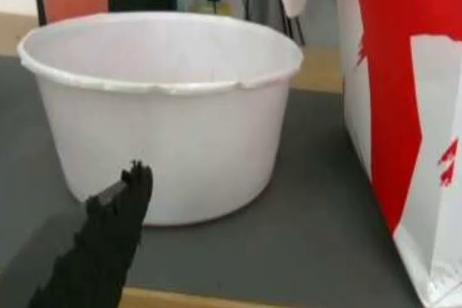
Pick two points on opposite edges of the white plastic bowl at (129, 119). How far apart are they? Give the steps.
Actual size ≈ 18.4 cm
Edge pixels: (47, 119), (283, 119)
Apparent size = 283 - 47 = 236 px
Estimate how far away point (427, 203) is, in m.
0.255
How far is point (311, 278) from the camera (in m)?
0.303
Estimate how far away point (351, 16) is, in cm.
36.5
